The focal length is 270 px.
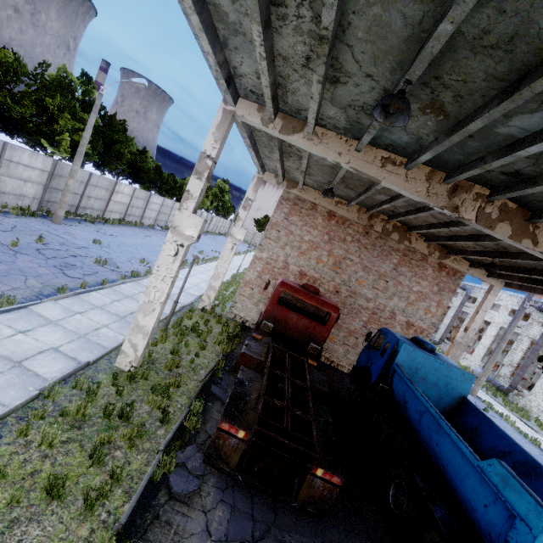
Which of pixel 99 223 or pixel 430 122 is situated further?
pixel 99 223

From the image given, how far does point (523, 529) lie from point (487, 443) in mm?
4603

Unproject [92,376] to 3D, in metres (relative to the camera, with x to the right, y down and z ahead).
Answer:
(-4.65, 2.72, 7.04)

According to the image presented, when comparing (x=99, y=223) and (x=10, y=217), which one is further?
(x=99, y=223)

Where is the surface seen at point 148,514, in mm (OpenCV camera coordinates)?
(-2131, 4225, 4719)

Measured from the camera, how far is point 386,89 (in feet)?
14.9

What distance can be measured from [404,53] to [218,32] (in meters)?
3.13

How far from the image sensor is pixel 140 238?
78.5 ft

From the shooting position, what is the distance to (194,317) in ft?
43.5

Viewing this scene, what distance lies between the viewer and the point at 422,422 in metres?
7.37

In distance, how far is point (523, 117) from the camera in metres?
4.03

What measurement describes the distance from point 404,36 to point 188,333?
10814 millimetres

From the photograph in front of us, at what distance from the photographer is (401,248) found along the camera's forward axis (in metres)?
14.4

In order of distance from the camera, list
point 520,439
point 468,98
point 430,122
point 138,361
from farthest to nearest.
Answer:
point 520,439, point 138,361, point 430,122, point 468,98

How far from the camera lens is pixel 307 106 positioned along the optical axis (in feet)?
19.8

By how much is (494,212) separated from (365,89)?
4.57 meters

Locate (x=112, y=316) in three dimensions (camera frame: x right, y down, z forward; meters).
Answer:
(-5.93, 1.69, 10.12)

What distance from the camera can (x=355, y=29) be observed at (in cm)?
361

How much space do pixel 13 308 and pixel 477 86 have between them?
39.0 feet

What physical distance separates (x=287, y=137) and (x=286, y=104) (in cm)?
70

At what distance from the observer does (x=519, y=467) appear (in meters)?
6.96

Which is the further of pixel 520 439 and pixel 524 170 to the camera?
pixel 520 439

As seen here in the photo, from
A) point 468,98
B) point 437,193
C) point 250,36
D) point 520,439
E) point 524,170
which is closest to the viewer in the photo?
point 468,98
